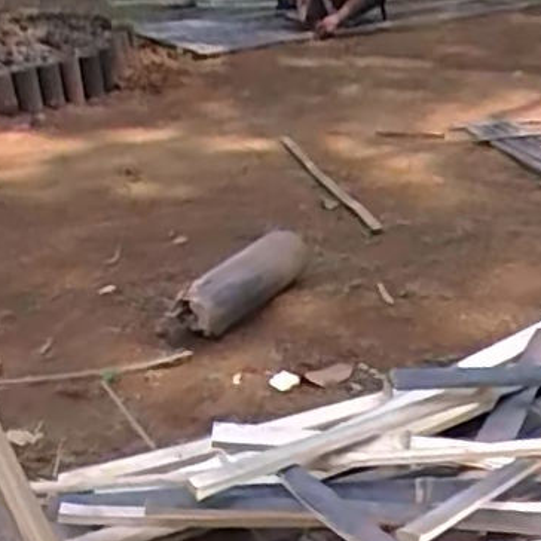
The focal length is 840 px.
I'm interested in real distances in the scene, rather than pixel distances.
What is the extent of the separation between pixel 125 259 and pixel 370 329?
0.591m

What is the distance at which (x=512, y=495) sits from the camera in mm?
941

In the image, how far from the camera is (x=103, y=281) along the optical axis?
1.760 metres

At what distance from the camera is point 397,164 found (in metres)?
2.423

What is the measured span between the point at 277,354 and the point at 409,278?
1.227 feet

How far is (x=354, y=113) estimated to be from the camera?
2837 mm

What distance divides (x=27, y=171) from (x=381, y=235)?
3.980 feet

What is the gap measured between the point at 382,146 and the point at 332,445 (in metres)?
1.760

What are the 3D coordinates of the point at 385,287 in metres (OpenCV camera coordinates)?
(0.225, 0.034, 1.651)

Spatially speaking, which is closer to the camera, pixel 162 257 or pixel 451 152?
pixel 162 257

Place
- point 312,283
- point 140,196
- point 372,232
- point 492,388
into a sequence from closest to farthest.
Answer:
point 492,388
point 312,283
point 372,232
point 140,196

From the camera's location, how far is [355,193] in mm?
2149

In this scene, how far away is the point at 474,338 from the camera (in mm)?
1481

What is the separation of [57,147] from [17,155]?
0.443ft

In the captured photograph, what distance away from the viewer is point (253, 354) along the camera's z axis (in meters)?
1.443

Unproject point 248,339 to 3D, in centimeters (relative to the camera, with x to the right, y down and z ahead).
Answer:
(-3.8, 12.3, 148.7)

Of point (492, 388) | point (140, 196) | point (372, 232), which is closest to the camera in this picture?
point (492, 388)

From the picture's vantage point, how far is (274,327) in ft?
4.965

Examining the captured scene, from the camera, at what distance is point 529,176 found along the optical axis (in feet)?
8.002

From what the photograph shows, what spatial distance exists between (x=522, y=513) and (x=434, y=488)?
0.345 feet

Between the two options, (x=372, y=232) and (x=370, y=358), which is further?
(x=372, y=232)

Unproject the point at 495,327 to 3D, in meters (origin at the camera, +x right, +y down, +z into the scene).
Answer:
(0.404, 0.103, 1.521)
